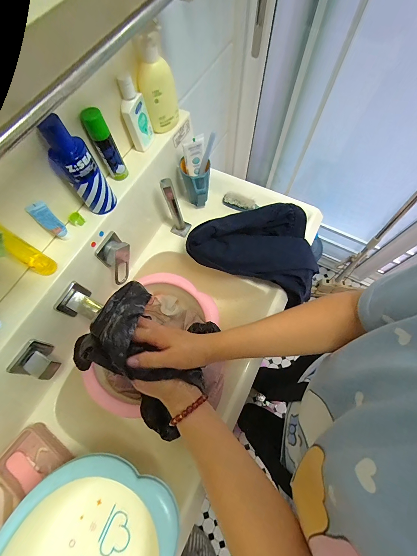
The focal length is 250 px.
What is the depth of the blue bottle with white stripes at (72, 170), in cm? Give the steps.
Endpoints: (47, 116), (105, 214)
Actual span ≈ 18.5 cm
Apparent span = √((105 - 47)² + (214 - 116)²) = 114 px
Distance from the camera = focal length · actual span / apparent span = 250 · 18.5 / 114 = 40.6 cm
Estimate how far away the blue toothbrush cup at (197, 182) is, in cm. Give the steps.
Endpoints: (208, 161), (204, 205)
Actual span ≈ 11.1 cm
Apparent span = √((208 - 204)² + (205 - 161)²) = 44 px
Distance from the camera = focal length · actual span / apparent span = 250 · 11.1 / 44 = 63.1 cm
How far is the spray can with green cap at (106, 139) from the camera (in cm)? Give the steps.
Endpoints: (86, 107), (122, 180)
Actual span ≈ 14.6 cm
Apparent span = √((122 - 86)² + (180 - 107)²) = 81 px
Distance from the camera = focal length · actual span / apparent span = 250 · 14.6 / 81 = 45.1 cm
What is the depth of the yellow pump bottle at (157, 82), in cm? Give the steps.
Endpoints: (140, 37), (173, 128)
Actual span ≈ 18.8 cm
Apparent span = √((173 - 140)² + (128 - 37)²) = 97 px
Distance from the camera = focal length · actual span / apparent span = 250 · 18.8 / 97 = 48.5 cm
